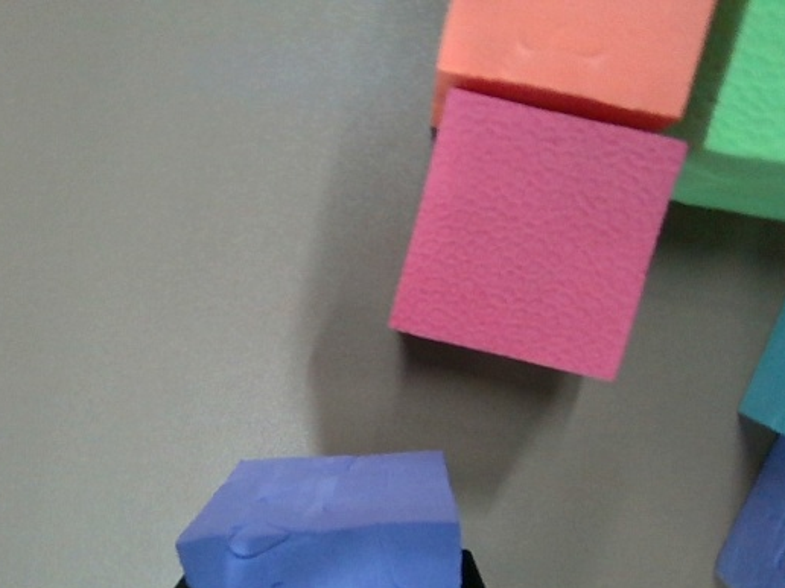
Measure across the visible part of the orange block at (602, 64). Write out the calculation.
True span ≈ 6.0 cm
Edges: (437, 64), (696, 64)
Apparent span = 696 - 437 = 259 px
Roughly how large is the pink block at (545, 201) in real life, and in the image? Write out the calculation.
True span ≈ 5.9 cm
Edges: (506, 354), (568, 116)
Apparent span = sqrt((568 - 506)^2 + (354 - 116)^2) = 246 px
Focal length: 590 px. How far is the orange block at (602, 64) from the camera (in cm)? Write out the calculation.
Distance = focal length * true span / apparent span = 590 * 6.0 / 259 = 13.7 cm
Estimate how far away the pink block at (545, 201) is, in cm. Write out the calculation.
Distance = focal length * true span / apparent span = 590 * 5.9 / 246 = 14.2 cm
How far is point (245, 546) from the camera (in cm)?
12.3
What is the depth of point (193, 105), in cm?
20.2
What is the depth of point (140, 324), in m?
0.219
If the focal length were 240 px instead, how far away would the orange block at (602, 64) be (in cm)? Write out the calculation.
Distance = focal length * true span / apparent span = 240 * 6.0 / 259 = 5.6 cm
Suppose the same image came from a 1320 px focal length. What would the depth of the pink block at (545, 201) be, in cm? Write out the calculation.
Distance = focal length * true span / apparent span = 1320 * 5.9 / 246 = 31.7 cm
